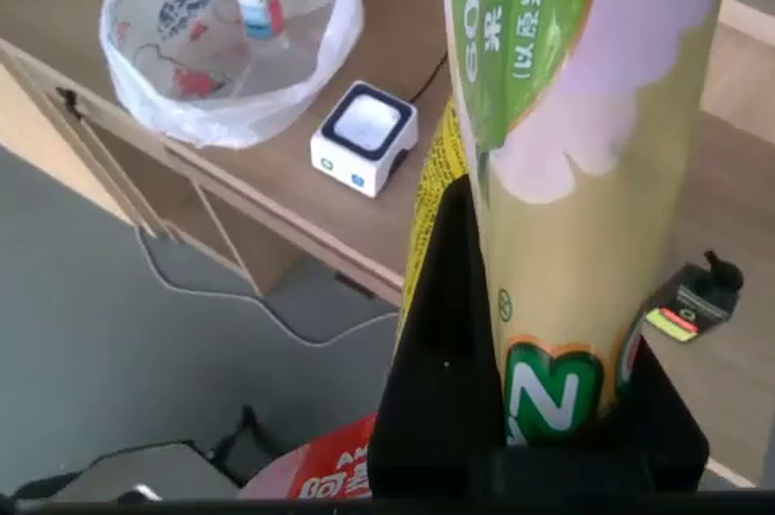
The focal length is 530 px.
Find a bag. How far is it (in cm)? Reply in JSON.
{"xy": [218, 87], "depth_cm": 71.5}
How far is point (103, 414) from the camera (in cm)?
114.1
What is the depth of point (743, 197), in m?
0.718
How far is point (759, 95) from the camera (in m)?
0.683
